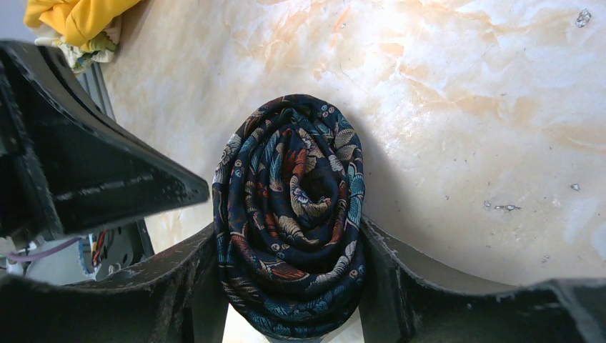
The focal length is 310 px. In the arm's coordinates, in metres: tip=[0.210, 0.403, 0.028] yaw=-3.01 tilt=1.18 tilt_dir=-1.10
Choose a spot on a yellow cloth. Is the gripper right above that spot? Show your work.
Yellow cloth: pixel (78, 18)
Spot straight below the gripper: (295, 216)
Offset right in the image ≈ -0.273 m
Offset up in the image ≈ 0.216 m
Image right, in the arm's axes = (cos(yaw), sin(yaw)) = (cos(-3.01), sin(-3.01)) = (-0.991, -0.131)
Image up, in the arm's axes = (-sin(yaw), cos(yaw)) = (0.131, -0.991)
Move = offset right × image right + offset up × image up = -0.273 × (-0.991, -0.131) + 0.216 × (0.131, -0.991) = (0.299, -0.178) m
New position = tip + move = (0.210, 0.403) + (0.299, -0.178) = (0.509, 0.225) m
Distance to move = √(0.299² + (-0.178)²) = 0.348 m
Lined up (within 0.02 m)? 0.348 ≥ 0.02, so no
